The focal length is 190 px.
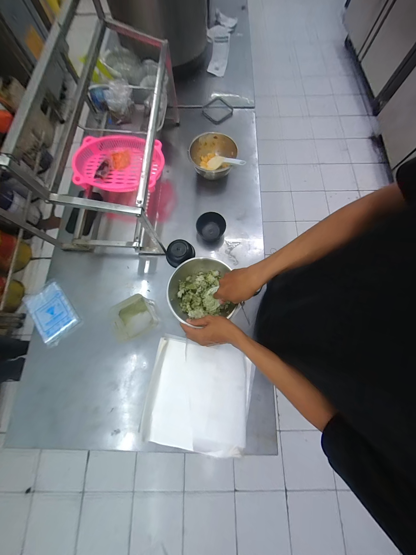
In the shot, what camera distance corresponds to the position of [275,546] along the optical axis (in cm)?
114.9

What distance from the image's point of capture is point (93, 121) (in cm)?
76.5

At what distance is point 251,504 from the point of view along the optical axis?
3.840 ft

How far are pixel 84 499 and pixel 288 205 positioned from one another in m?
2.429

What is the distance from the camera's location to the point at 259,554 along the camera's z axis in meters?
1.125

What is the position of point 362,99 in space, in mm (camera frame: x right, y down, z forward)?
(1430, -1645, 1759)

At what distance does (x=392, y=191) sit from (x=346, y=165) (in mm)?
1910

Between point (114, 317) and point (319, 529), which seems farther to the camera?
point (319, 529)

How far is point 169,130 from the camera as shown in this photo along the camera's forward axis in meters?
0.775

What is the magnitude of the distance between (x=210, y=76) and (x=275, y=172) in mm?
1040

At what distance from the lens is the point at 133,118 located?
717mm

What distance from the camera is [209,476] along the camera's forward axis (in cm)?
121.9

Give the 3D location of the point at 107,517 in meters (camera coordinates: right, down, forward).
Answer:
(-0.586, 1.396, 1.111)

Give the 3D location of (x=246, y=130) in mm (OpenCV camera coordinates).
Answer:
(157, -600, 776)

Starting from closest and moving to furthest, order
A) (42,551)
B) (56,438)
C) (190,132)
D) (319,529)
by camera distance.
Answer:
(56,438), (190,132), (42,551), (319,529)

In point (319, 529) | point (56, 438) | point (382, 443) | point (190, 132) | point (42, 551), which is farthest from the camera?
point (319, 529)

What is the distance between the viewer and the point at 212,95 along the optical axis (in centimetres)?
90.7

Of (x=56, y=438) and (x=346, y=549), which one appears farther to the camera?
(x=346, y=549)

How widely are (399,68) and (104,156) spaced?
2617 millimetres

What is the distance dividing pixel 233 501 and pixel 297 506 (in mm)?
421

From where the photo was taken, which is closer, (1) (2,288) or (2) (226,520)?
(2) (226,520)

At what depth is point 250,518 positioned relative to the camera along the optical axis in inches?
45.46

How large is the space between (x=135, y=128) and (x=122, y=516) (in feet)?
6.681
